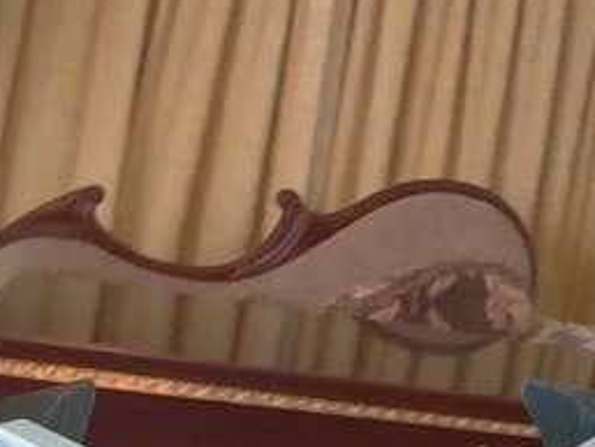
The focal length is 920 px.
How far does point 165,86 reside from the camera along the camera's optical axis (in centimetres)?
310.7

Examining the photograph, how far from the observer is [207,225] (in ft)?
10.380

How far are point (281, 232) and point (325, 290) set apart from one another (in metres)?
0.215

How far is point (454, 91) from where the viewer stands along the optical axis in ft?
11.006

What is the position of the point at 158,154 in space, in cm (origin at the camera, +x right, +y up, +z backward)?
(-47.9, 23.9, -311.5)

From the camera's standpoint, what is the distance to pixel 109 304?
119.3 cm

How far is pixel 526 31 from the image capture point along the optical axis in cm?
338.7

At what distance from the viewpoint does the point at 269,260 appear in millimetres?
2655

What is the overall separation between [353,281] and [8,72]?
1.335m

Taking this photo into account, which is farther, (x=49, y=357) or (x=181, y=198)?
(x=181, y=198)

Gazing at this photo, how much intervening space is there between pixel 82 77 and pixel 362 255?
3.731 ft

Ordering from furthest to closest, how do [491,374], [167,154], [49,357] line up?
1. [167,154]
2. [491,374]
3. [49,357]

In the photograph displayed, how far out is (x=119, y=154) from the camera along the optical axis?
3034 mm

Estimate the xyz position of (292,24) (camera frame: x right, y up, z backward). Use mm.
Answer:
(-19, 697, -3172)

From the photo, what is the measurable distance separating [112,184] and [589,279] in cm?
181.4

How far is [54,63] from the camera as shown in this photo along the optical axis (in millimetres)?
2994

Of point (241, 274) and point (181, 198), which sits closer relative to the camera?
point (241, 274)

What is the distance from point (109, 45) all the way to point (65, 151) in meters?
0.386

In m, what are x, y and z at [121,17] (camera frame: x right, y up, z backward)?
(-0.588, 0.687, -3.000)

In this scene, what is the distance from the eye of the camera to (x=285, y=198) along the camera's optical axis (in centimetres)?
267.8

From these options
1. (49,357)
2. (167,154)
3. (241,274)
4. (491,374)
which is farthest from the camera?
(167,154)

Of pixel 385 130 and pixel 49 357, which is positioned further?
pixel 385 130

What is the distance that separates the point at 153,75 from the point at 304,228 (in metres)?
0.821
